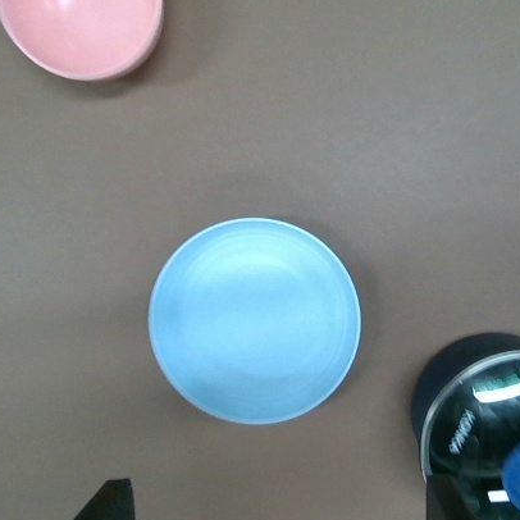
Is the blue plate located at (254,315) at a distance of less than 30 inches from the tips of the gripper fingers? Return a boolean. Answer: true
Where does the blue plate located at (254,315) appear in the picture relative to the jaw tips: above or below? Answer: above
